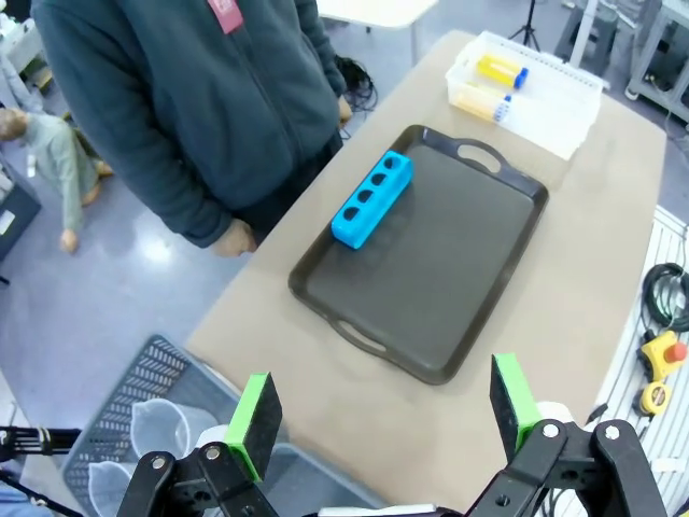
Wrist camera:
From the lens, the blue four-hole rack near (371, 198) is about 0.599m away.
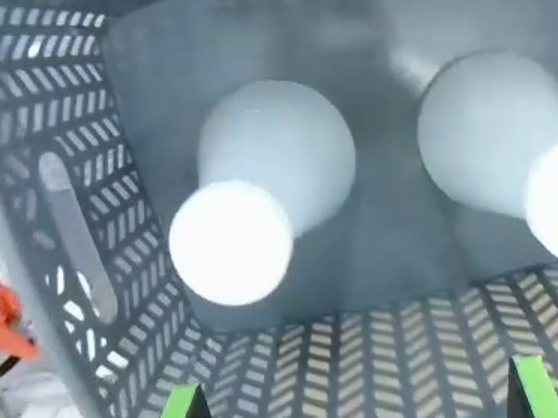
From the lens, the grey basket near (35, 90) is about 0.229m away.
